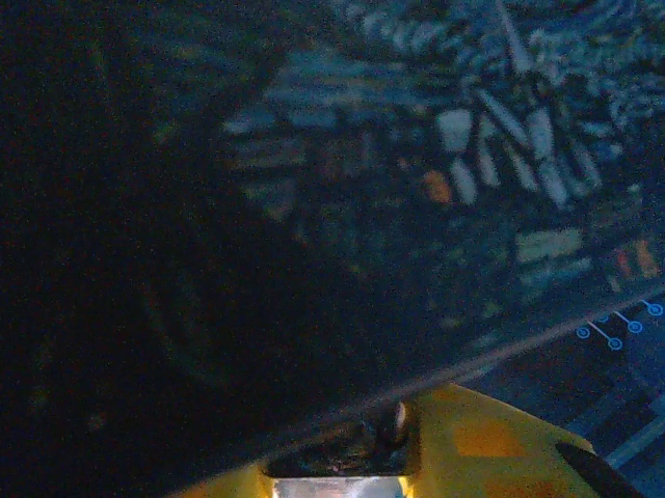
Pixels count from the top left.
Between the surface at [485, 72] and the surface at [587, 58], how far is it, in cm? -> approx 2 cm
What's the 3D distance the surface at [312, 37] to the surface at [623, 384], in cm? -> I'd say 71 cm.
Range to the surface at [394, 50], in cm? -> Its depth is about 6 cm.
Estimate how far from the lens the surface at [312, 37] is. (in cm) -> 6 cm or so.
